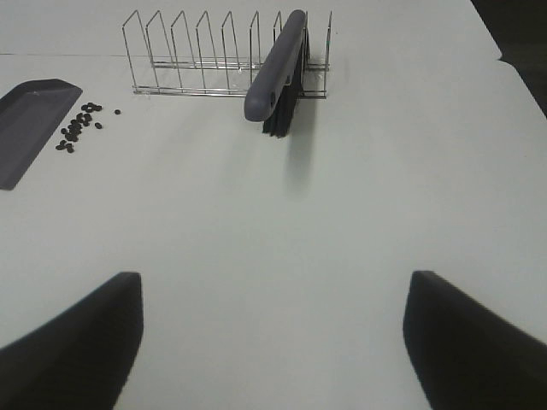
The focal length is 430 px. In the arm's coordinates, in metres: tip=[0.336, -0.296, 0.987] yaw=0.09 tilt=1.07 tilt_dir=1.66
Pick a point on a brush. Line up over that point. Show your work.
Brush: at (278, 72)
Spot straight below the gripper: below the picture
Error right in the picture ≈ 0.013 m
Error up in the picture ≈ 0.334 m
Picture right, in the arm's axes = (cos(yaw), sin(yaw)) = (cos(0.09), sin(0.09)) = (0.996, 0.090)
Picture up, in the arm's axes = (-sin(yaw), cos(yaw)) = (-0.090, 0.996)
Move = error right × picture right + error up × picture up = 0.013 × (0.996, 0.090) + 0.334 × (-0.090, 0.996) = (-0.017, 0.334) m
Goal = tip + move = (0.336, -0.296) + (-0.017, 0.334) = (0.319, 0.038) m
Distance to move = √((-0.017)² + 0.334²) = 0.334 m
Lined up before the move (within 0.02 m)? 0.334 ≥ 0.02, so no
